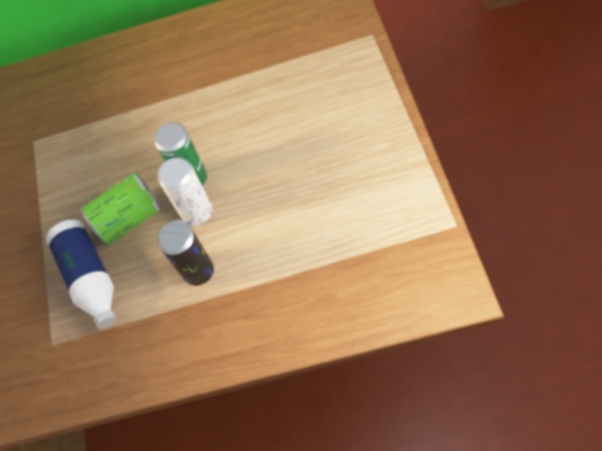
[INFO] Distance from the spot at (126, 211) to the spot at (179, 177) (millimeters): 129mm
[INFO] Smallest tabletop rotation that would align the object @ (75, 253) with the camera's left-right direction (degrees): 59 deg
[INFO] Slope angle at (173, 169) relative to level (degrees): 0 deg
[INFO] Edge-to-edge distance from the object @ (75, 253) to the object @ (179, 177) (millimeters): 143mm
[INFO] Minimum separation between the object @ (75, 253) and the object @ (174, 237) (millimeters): 105mm
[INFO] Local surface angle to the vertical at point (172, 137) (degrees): 90 deg
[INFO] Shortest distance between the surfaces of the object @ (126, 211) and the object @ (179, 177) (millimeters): 26mm
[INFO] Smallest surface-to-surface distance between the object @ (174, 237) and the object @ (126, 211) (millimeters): 91mm
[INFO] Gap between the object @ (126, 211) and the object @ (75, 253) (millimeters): 11mm
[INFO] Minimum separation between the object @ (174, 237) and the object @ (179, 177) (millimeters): 52mm
